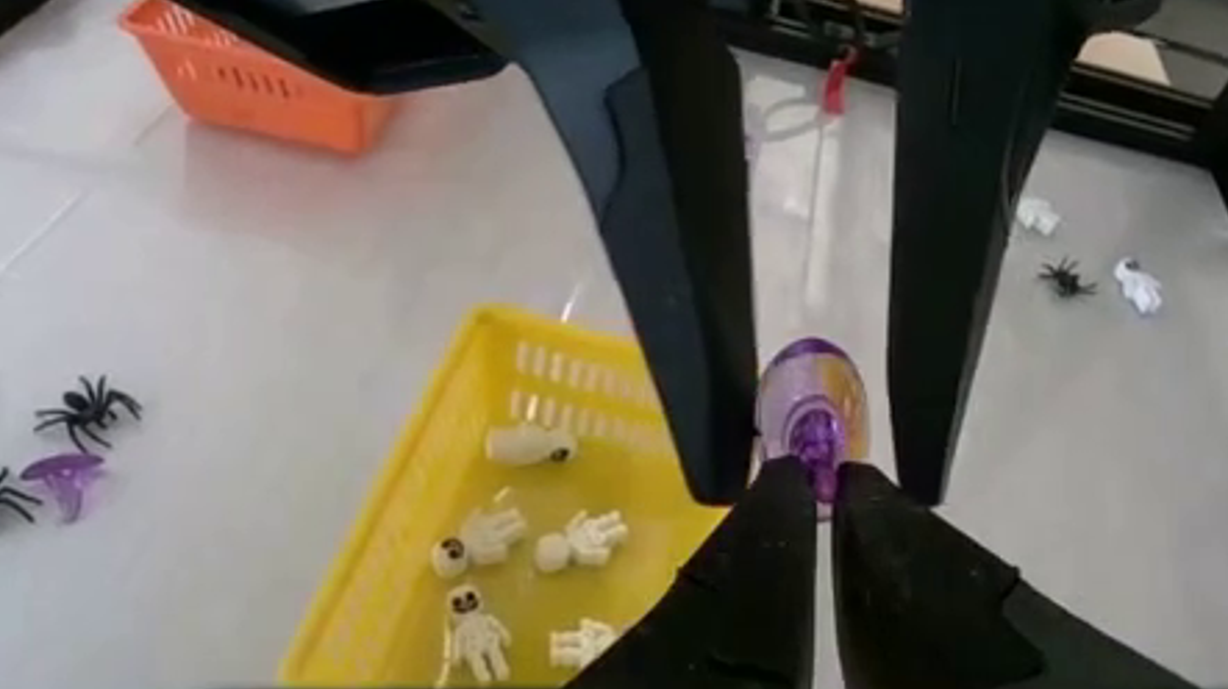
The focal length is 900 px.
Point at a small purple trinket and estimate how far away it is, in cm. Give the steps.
Pixel: (812, 404)
Endpoints: (757, 420), (868, 420)
Span in pixels = 868 - 757 = 111 px
Physical span ≈ 1.5 cm
Depth = focal length * physical span / span in pixels = 900 * 1.5 / 111 = 12.2 cm
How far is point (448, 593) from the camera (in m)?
0.31
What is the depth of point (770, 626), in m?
0.07
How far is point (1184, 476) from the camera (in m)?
0.43
